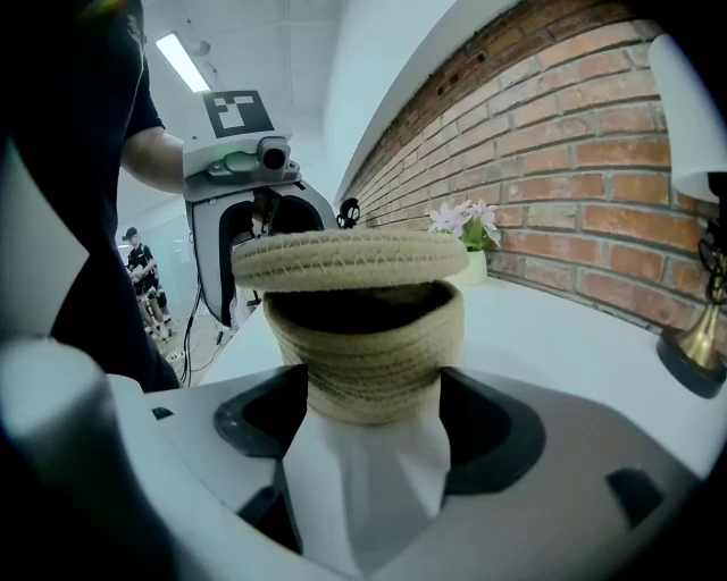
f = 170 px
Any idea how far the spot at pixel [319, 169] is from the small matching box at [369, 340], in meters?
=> 3.212 m
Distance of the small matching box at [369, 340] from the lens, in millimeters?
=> 74 mm
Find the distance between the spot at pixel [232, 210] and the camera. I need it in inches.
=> 4.1 in
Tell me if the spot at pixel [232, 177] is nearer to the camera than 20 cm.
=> yep
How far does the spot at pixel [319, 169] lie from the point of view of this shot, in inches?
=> 97.1 in
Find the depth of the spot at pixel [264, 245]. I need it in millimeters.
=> 64 mm
